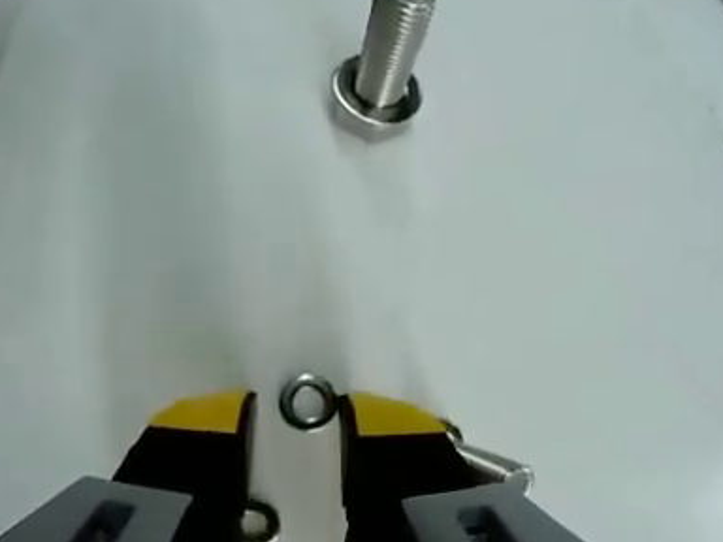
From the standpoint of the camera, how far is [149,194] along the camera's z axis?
134mm

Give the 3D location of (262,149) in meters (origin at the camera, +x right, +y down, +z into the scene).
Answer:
(-0.038, -0.047, 0.147)

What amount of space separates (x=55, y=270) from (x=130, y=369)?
5.1 cm

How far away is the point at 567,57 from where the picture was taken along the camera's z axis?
0.200 meters

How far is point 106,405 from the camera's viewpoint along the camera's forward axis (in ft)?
0.371

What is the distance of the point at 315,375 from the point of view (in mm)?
130

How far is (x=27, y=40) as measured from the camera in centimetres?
14.1

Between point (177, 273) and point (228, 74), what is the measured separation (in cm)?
9.2

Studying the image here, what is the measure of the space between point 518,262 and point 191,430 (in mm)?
132

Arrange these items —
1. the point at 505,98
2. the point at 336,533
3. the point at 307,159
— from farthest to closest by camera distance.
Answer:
the point at 505,98
the point at 307,159
the point at 336,533

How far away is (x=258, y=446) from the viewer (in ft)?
0.395

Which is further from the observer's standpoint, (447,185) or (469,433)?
(447,185)

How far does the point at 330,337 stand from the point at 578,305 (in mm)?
108

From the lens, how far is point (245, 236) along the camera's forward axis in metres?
0.137

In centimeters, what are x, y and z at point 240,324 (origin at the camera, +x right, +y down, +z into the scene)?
(-4.0, 1.9, 12.9)

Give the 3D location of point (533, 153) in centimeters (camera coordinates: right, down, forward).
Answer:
(8.3, -5.2, 17.1)

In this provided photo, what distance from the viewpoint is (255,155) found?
0.476 ft

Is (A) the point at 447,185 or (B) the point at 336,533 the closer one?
(B) the point at 336,533

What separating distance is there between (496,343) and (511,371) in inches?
0.51

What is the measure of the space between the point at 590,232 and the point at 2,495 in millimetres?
279

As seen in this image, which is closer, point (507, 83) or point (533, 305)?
point (533, 305)

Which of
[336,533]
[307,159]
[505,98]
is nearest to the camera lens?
[336,533]

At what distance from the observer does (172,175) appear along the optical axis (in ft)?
0.450
